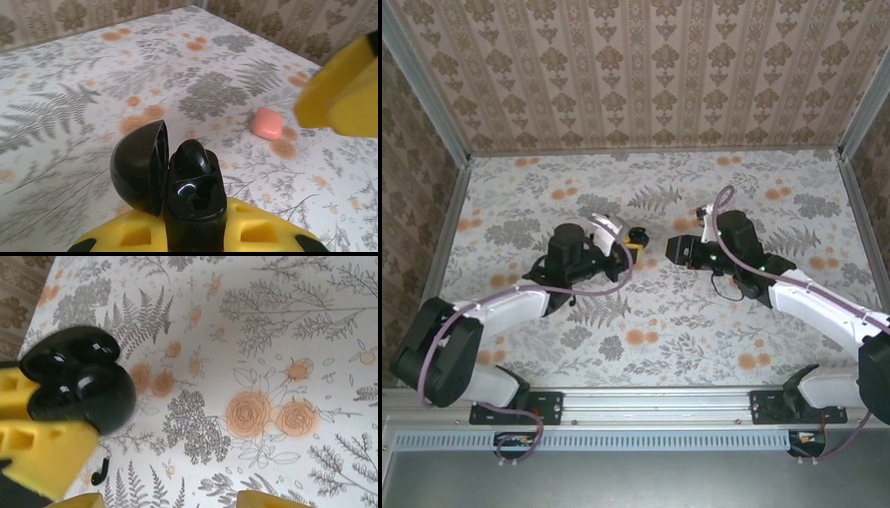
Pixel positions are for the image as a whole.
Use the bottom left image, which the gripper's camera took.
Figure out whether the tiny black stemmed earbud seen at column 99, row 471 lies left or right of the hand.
left

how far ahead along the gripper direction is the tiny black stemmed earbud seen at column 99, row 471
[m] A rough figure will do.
roughly 0.23 m

